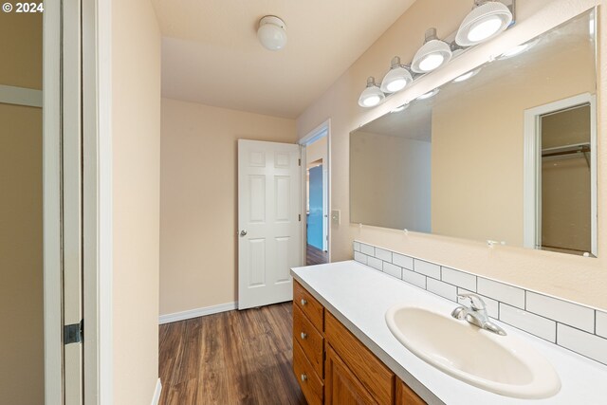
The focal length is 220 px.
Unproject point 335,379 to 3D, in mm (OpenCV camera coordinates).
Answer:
(138, 773, 976)

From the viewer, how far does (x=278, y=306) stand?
2.69m

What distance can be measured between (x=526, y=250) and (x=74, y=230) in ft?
4.85

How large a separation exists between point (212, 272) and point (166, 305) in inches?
21.0

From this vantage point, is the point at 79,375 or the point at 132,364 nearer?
the point at 79,375

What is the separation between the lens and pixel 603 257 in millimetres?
633

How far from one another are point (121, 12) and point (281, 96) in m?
1.57

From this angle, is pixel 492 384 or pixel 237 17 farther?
pixel 237 17

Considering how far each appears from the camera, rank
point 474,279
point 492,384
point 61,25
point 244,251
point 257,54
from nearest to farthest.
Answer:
1. point 492,384
2. point 61,25
3. point 474,279
4. point 257,54
5. point 244,251

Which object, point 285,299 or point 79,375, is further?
point 285,299

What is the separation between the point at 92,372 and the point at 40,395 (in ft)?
2.28

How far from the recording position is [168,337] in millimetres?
2100

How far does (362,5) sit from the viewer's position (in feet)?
4.04

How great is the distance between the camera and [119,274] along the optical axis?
848mm

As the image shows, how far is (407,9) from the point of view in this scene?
4.08 ft

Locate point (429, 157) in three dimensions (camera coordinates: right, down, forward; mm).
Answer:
(654, -232, 1165)

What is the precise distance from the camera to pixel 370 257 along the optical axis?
5.08 feet

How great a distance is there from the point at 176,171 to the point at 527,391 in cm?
275

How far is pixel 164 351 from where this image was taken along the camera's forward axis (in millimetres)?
1899

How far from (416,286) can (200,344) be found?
1886 mm

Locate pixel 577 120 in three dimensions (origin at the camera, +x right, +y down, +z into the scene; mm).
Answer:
(844, -252, 690)

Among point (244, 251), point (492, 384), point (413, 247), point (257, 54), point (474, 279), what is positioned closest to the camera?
point (492, 384)

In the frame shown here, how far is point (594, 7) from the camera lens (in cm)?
65
